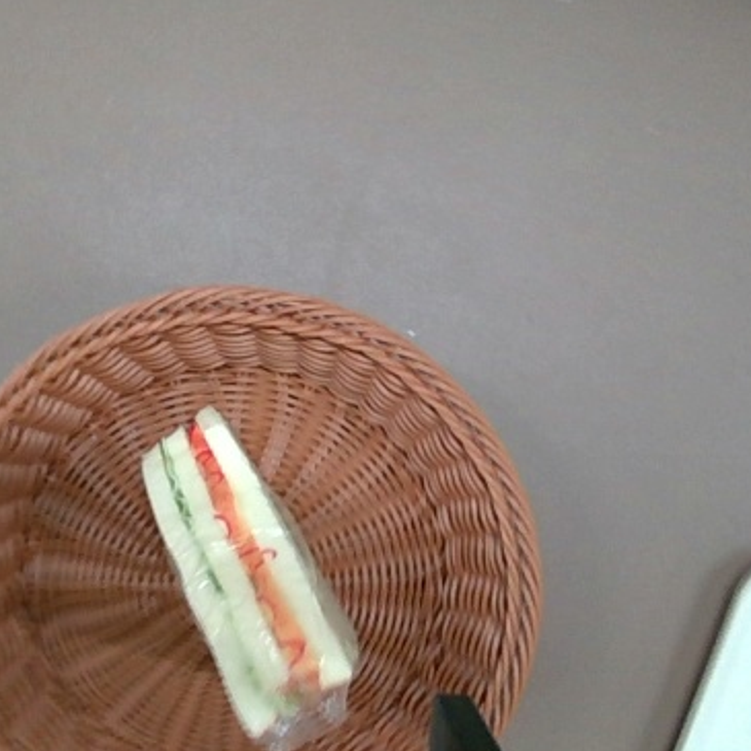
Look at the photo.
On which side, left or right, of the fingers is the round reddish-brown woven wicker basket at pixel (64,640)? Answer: left
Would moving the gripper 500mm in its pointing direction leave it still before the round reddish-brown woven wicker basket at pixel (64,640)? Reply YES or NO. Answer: NO
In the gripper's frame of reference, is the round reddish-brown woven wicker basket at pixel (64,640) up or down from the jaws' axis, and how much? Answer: down: 90mm
